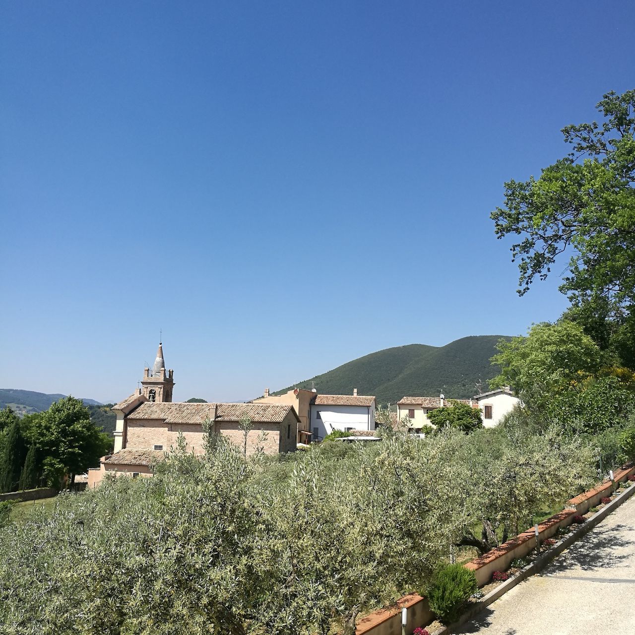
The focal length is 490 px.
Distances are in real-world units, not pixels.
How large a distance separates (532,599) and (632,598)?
218 cm

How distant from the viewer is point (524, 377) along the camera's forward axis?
35062 mm

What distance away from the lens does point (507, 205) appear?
69.4ft

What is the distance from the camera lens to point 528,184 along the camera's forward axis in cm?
2080

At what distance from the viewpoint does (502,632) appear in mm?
10555

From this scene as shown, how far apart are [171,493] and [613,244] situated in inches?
736

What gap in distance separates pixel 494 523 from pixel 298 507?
1035 centimetres

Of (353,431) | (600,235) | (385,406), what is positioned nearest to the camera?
(385,406)

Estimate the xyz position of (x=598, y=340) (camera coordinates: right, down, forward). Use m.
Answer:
(18.88, 1.52, 32.81)

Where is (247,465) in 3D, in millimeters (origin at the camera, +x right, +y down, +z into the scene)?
(-1006, 2115, 7000)

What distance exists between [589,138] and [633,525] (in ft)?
54.3

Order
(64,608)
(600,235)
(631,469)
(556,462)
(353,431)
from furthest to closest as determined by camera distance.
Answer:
(353,431) → (631,469) → (600,235) → (556,462) → (64,608)

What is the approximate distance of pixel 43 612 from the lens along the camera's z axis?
584 cm

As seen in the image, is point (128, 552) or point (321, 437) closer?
point (128, 552)

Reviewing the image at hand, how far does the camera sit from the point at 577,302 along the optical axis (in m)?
22.2

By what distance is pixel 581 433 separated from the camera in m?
23.6

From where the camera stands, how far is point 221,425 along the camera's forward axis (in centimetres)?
4462

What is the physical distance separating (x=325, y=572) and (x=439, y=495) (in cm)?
355

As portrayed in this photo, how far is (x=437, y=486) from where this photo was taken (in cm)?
923

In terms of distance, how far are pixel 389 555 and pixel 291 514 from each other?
98.8 inches

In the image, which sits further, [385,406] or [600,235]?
[600,235]

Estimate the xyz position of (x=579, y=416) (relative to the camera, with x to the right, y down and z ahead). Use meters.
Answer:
(13.16, 4.99, 24.52)

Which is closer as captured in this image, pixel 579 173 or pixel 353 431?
pixel 579 173
